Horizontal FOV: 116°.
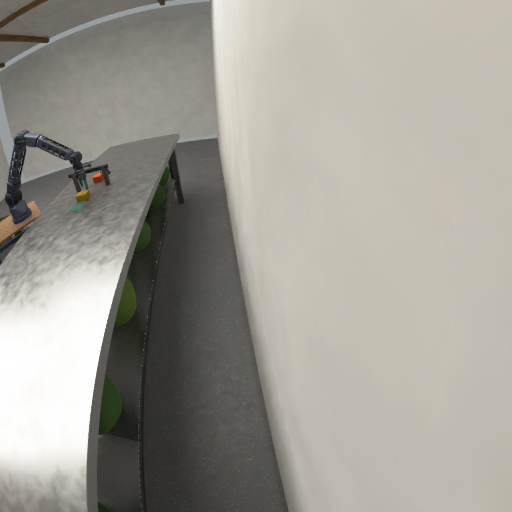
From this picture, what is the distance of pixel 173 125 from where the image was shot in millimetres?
5878

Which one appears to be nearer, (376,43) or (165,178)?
(376,43)

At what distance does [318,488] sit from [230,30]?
1424 millimetres

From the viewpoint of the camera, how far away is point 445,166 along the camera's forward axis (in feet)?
0.277

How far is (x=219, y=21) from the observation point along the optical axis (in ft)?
4.141

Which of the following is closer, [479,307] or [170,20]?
[479,307]

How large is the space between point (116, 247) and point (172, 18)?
662.8 centimetres

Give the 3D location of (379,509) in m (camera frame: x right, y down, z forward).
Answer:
(0.113, 0.231, 0.126)

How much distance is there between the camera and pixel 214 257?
2.337 m

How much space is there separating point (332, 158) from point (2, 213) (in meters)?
6.970

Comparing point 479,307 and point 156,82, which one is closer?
point 479,307

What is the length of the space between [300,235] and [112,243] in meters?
1.013

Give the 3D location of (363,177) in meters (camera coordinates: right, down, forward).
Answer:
(0.073, -0.054, 0.156)

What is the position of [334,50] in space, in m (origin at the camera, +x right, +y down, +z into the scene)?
(0.061, -0.160, 0.145)

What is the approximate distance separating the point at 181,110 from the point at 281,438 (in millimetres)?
6947

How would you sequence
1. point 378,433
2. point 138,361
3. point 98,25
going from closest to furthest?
point 378,433, point 138,361, point 98,25

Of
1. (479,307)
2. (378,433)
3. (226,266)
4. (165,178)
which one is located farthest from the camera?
(165,178)

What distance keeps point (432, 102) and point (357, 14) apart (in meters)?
0.092

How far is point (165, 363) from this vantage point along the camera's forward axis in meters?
1.510

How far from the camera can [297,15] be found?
181 mm

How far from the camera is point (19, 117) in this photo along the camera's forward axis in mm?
4286

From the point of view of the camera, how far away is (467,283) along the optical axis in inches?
3.19

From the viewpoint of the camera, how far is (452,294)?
9.0 cm
